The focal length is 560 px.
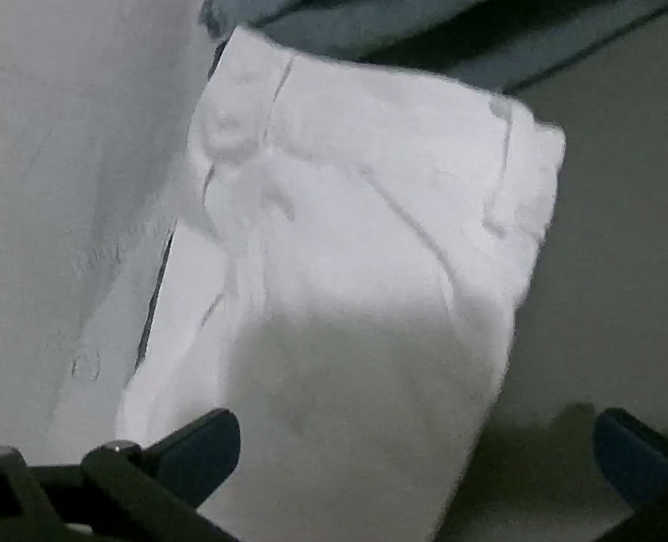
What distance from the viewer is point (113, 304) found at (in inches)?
18.92

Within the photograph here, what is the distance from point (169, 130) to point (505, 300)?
1.319ft

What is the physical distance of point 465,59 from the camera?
0.721 feet

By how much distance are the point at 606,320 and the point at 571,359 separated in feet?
0.06

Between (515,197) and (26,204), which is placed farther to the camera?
(26,204)

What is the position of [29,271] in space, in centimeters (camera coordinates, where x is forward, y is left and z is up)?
(43.2, 26.4, -0.1)

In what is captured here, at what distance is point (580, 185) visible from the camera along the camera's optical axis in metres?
0.18

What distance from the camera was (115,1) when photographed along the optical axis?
0.44 m

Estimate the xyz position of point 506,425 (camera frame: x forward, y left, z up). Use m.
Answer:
(0.175, -0.056, -0.052)

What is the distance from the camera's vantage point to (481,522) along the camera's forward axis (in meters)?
0.17

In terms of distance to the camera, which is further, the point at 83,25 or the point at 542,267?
the point at 83,25

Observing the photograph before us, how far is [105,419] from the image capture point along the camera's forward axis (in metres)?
0.47

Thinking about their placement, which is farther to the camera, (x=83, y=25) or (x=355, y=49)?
(x=83, y=25)

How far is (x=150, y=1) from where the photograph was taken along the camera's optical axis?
1.499 feet

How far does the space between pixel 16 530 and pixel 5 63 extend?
0.47m

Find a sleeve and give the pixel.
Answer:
(350,220)

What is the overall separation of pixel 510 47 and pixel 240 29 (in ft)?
0.40

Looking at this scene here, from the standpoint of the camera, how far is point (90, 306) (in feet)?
1.54
